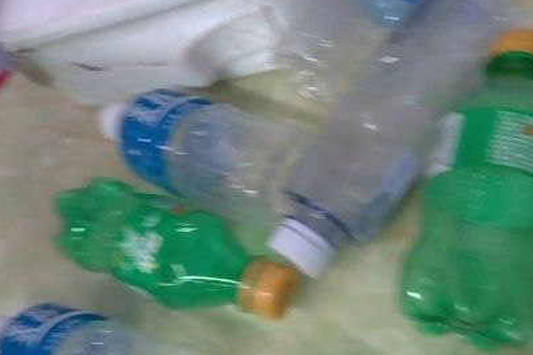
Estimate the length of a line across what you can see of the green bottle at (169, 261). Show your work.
Actual size ≈ 5.4 cm
Opposite edges: (156, 299), (190, 207)
Apparent size = √((190 − 156)² + (299 − 207)²) = 98 px
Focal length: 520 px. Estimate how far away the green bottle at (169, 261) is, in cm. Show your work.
Distance from the camera = focal length × actual size / apparent size = 520 × 5.4 / 98 = 28.7 cm
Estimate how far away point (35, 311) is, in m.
0.305
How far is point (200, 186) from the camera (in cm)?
30.4
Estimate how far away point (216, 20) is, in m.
0.332
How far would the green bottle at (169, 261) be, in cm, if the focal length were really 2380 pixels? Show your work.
Distance from the camera = focal length × actual size / apparent size = 2380 × 5.4 / 98 = 131.1 cm
